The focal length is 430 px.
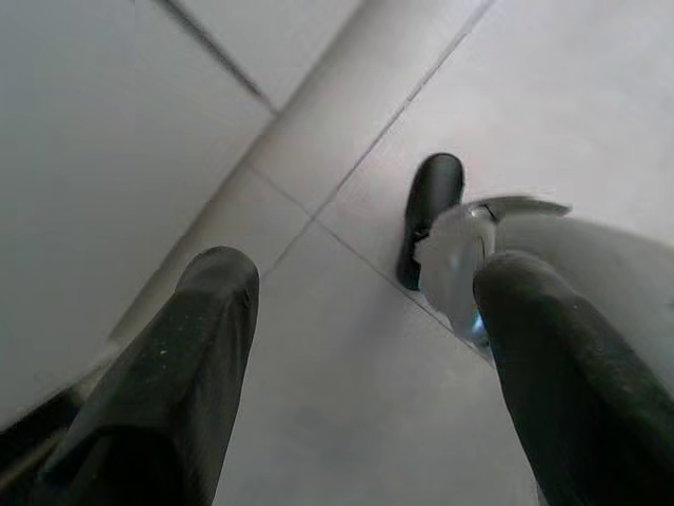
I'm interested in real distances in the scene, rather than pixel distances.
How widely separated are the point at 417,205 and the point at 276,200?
0.635 ft

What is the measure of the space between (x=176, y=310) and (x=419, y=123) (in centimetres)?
55.4

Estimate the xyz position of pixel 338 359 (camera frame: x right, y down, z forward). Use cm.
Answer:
(-0.1, 15.4, 61.9)

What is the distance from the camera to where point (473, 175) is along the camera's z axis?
1.917 ft

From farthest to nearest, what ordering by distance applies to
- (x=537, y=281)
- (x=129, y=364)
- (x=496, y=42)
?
1. (x=496, y=42)
2. (x=537, y=281)
3. (x=129, y=364)

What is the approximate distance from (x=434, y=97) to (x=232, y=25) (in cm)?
31.2

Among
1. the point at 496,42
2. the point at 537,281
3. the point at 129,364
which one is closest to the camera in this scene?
the point at 129,364

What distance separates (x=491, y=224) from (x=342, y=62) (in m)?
0.392

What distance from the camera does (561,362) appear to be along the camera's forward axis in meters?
0.068

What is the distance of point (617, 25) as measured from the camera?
0.549 meters

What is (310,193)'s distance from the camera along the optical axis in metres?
0.593

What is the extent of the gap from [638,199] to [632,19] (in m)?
0.233

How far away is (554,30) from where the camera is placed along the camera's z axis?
1.811 ft

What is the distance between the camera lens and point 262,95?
460 millimetres

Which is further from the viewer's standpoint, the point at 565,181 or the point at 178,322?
the point at 565,181

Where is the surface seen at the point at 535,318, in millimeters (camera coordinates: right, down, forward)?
(35, 12, 76)

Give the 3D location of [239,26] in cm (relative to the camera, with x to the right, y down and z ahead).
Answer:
(-8.3, -18.7, 35.3)

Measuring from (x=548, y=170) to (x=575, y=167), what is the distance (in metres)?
0.037

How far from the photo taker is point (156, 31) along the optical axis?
27.1 cm

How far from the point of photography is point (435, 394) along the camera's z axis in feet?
2.033

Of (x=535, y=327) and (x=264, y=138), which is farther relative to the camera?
(x=264, y=138)

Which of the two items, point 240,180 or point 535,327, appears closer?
point 535,327

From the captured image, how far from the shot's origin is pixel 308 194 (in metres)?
0.593
